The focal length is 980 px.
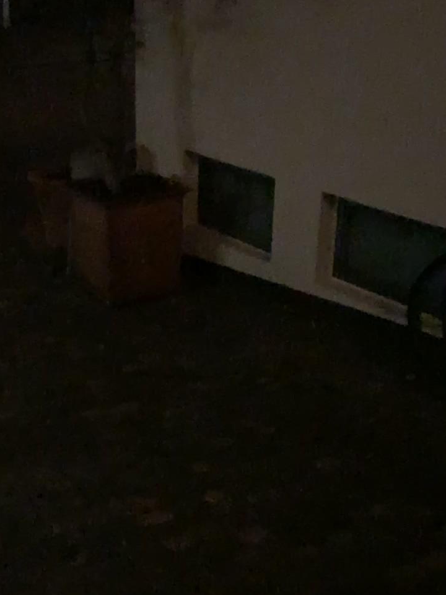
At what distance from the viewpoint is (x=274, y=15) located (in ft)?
14.8

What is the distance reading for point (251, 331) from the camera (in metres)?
4.49

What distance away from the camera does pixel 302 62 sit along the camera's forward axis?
442cm

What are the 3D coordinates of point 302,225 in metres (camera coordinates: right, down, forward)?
(0.37, -0.34, 4.68)

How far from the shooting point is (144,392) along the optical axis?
3.76 m

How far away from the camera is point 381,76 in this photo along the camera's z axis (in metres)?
4.04

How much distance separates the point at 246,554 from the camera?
2605 millimetres

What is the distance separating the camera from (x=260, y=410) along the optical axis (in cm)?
359

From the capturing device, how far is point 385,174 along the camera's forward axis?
414 centimetres

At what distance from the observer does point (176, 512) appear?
2.83m
